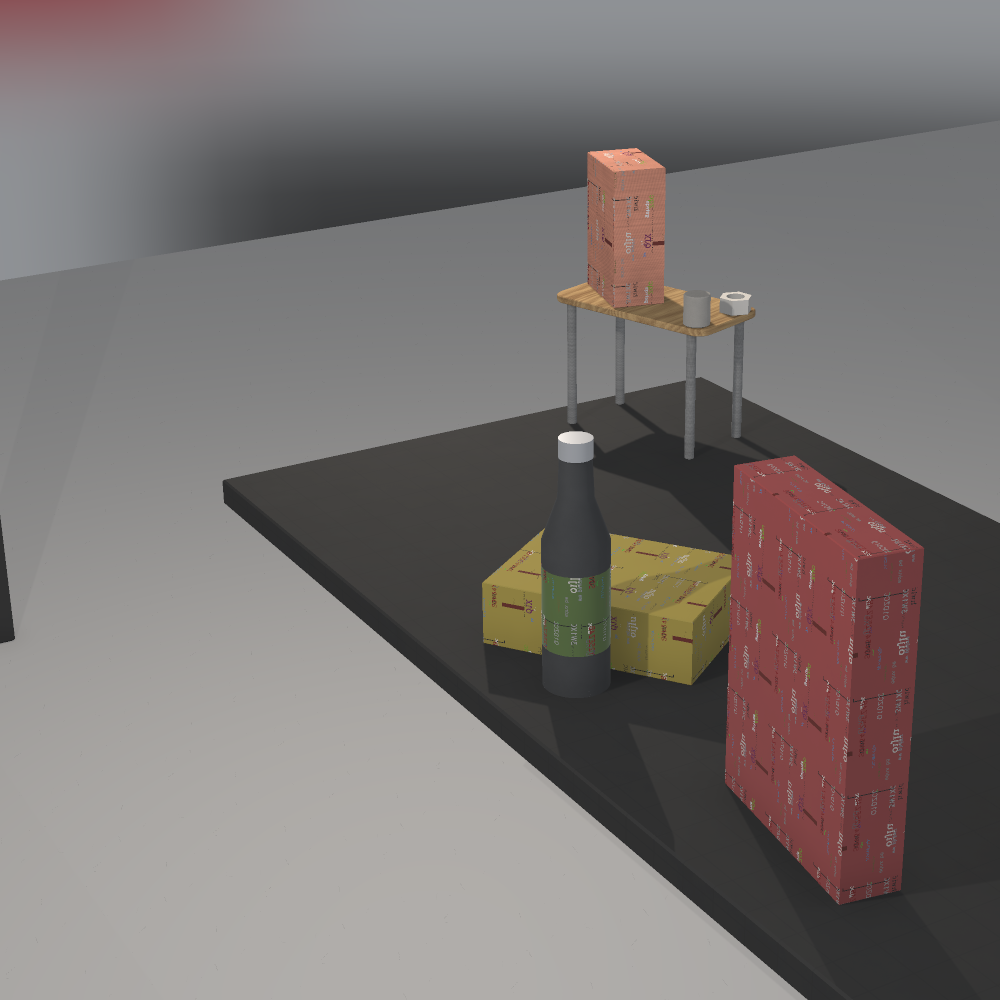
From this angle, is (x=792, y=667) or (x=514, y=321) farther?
(x=514, y=321)

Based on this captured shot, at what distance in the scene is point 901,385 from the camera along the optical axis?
5042mm

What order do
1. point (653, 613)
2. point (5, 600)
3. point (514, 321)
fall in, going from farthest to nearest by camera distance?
1. point (514, 321)
2. point (5, 600)
3. point (653, 613)

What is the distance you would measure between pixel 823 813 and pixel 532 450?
912mm

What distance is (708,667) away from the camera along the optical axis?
184.1 centimetres

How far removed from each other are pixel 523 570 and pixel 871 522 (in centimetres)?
50.8

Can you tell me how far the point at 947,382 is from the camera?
5.056m

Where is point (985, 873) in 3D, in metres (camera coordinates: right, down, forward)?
(0.360, 0.277, 1.529)

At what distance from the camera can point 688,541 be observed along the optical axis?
209.7cm

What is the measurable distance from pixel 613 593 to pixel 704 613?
0.281ft

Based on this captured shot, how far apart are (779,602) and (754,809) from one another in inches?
7.59

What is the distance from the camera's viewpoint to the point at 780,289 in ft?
19.007

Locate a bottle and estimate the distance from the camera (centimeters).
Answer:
[576,579], 174.8 centimeters

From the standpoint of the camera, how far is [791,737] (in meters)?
1.526

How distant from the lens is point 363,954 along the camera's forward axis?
2.900 m

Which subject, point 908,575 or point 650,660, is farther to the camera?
point 650,660

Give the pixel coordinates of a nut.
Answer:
(735,303)

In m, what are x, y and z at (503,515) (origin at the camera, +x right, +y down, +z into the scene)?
(0.004, 0.016, 2.167)

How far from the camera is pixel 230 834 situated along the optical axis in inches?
125.86
